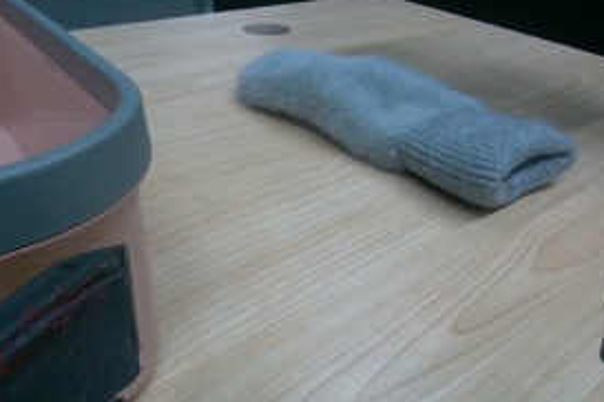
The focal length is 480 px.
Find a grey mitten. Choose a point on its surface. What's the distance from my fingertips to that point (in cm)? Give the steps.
Where the fingertips would meet: at (366, 281), depth: about 11.4 cm
Grey mitten: at (414, 127), depth: about 26.7 cm
Forward = object depth - fingertip depth = 26.7 - 11.4 = 15.3 cm
Right of the fingertips: about 4.0 cm
Down from the fingertips: about -7.6 cm
Straight-line distance = sqrt(forward^2 + right^2 + down^2) = sqrt(15.3^2 + 4.0^2 + (-7.6)^2) = 17.5 cm
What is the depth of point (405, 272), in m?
0.209
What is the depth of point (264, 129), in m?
0.313
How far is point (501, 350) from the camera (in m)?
0.177
